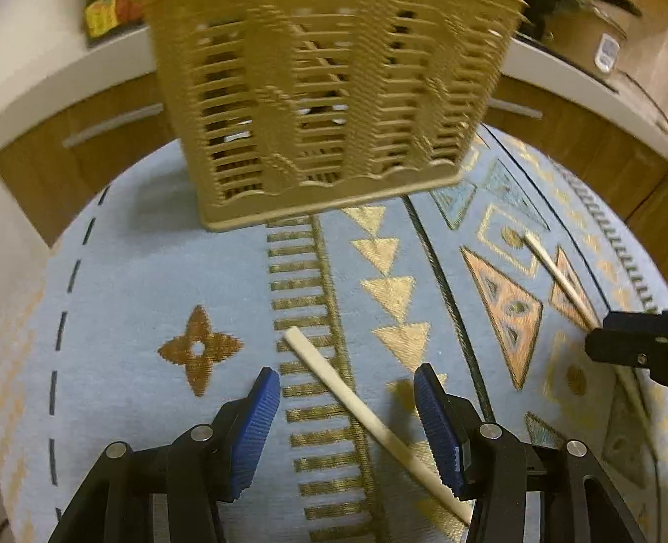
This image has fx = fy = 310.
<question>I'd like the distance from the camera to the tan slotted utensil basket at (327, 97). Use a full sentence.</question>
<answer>Measured from the camera, the tan slotted utensil basket at (327, 97) is 12.5 cm away.</answer>
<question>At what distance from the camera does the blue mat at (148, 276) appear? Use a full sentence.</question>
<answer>Looking through the camera, the blue mat at (148, 276) is about 15.4 cm away.</answer>
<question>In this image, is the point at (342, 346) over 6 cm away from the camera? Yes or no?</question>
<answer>yes</answer>
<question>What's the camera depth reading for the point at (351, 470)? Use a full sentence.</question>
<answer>In camera coordinates, the point at (351, 470) has a depth of 10.3 cm.</answer>
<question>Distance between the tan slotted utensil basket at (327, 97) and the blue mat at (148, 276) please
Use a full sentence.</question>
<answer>A straight line from the tan slotted utensil basket at (327, 97) to the blue mat at (148, 276) would be 13.5 cm long.</answer>
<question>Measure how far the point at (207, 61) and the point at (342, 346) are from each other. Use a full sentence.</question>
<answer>Taking depth into account, the point at (207, 61) and the point at (342, 346) are 13.7 cm apart.</answer>
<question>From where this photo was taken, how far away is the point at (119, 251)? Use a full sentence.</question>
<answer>The depth of the point at (119, 251) is 16.4 cm.</answer>
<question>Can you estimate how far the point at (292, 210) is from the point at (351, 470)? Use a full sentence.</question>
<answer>The distance from the point at (351, 470) to the point at (292, 210) is 14.0 cm.</answer>
